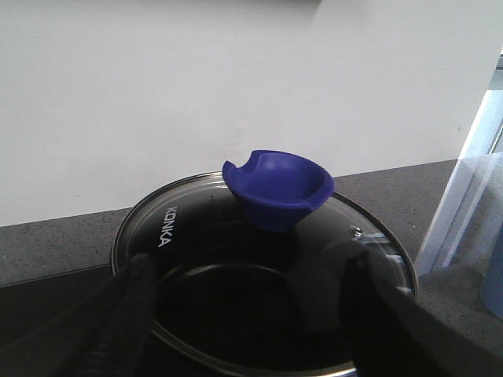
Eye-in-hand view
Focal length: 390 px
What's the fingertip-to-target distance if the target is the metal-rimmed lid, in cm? 7.0
